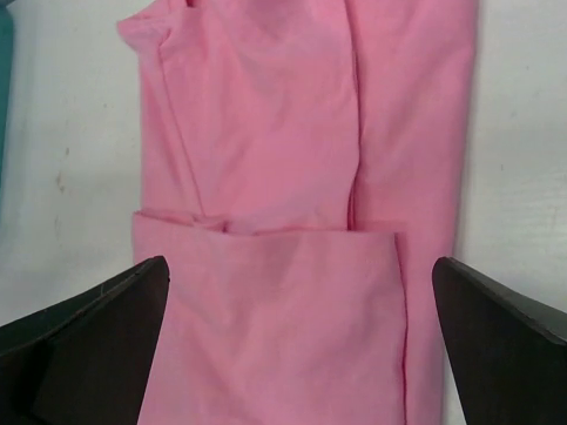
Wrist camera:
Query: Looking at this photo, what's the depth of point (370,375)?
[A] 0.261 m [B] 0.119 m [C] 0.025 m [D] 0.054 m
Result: [A] 0.261 m
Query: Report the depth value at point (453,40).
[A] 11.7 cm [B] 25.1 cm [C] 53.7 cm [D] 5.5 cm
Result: [B] 25.1 cm
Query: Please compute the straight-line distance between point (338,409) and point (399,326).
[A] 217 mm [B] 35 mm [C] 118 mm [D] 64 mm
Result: [D] 64 mm
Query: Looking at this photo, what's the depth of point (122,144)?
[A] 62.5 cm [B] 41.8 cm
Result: [B] 41.8 cm
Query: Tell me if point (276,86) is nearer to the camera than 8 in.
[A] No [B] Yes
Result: [A] No
